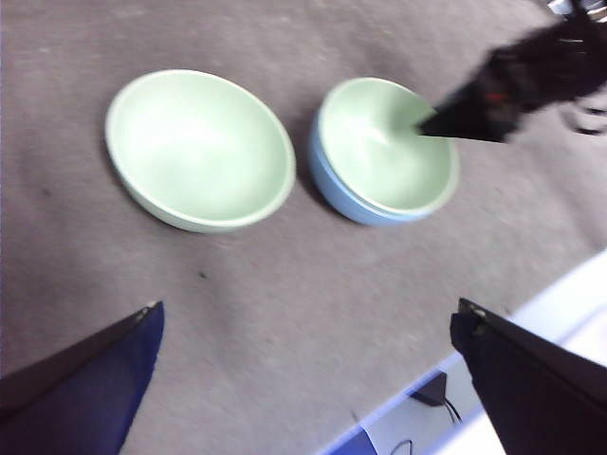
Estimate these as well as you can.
From the camera, how far is the spot at pixel 98,64? Measure in millimetres. Digits only.
Answer:
382
What distance separates the spot at pixel 210,118 from the camera? Measure in millimetres. Digits only.
Answer:
380
Depth estimate for the spot at pixel 515,351, please. Measure in millimetres. Digits only.
Answer:
87
How much further away from here is the spot at pixel 489,286 than the spot at pixel 176,412? Measure in millimetres. Digits only.
Answer:
381
From the viewpoint of this shot, is the spot at pixel 52,58 under 200 millimetres away?
Answer:
no
Depth reading at the spot at pixel 519,102? Measure in millimetres. Digits only.
Answer:
357
The spot at pixel 210,118 to the spot at pixel 489,286, how far? Measure in millimetres. Digits only.
Answer:
339
